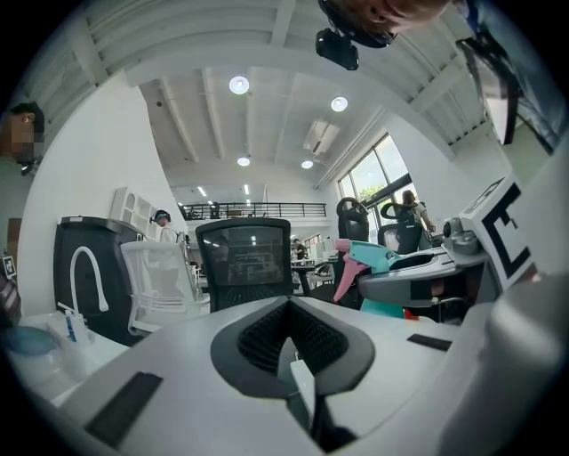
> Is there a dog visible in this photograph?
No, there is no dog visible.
> Can you see whether the point at (372, 259) or the point at (348, 155) is farther from the camera?
The point at (348, 155).
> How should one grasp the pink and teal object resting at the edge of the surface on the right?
Gently, around its teal body.
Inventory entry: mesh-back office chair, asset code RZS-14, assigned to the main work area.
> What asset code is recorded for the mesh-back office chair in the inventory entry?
The recorded asset code is RZS-14.
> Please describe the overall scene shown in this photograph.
The photograph is a wide fisheye view of a bright, white-walled indoor space with a high ceiling and round ceiling lights. Office chairs stand around pale work surfaces, and several people are visible around the room. A large window lets in daylight on the right, and a railing runs along an upper level in the background.
